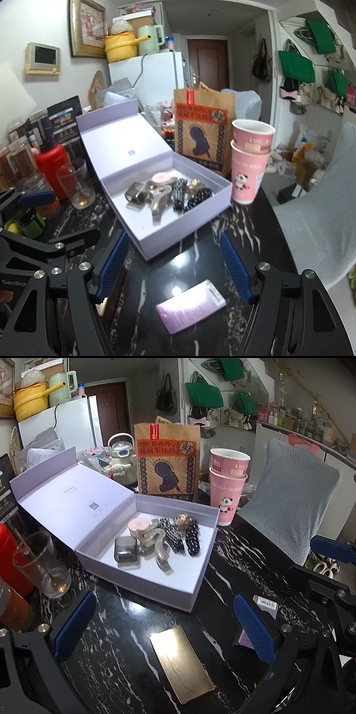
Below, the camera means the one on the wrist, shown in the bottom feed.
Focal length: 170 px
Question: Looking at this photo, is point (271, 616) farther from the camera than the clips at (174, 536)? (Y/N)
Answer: N

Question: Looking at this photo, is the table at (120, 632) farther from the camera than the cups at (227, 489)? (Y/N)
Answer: N

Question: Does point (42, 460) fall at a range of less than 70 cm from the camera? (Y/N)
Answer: Y

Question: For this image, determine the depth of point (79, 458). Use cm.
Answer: About 44.4 cm from the camera.

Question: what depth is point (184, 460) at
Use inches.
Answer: About 14.7 in.

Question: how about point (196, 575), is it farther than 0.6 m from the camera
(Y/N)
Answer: N

